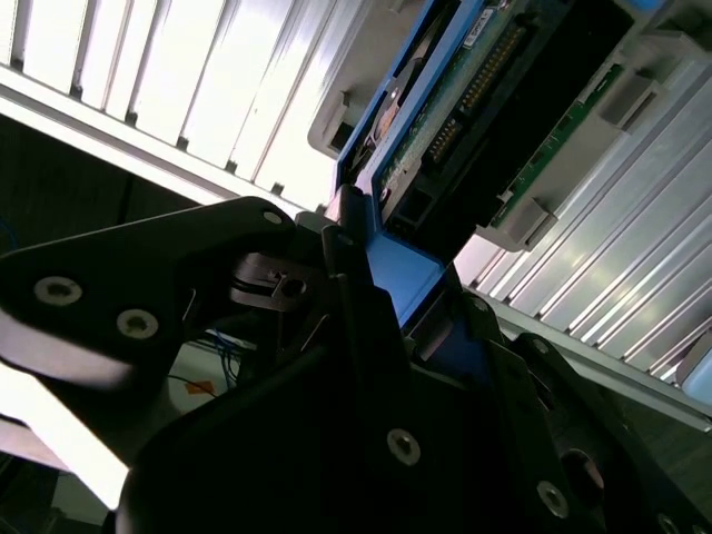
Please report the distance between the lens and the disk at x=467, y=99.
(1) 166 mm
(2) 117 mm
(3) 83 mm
(2)
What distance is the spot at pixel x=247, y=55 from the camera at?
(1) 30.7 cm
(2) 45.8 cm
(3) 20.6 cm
(1)
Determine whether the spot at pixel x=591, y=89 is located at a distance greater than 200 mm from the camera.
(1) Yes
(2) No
(1)
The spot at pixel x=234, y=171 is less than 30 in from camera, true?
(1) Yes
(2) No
(1)
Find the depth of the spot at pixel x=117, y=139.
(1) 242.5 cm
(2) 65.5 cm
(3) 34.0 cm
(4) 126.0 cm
(3)
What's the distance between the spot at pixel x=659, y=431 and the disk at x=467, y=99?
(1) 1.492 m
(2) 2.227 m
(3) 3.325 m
(2)
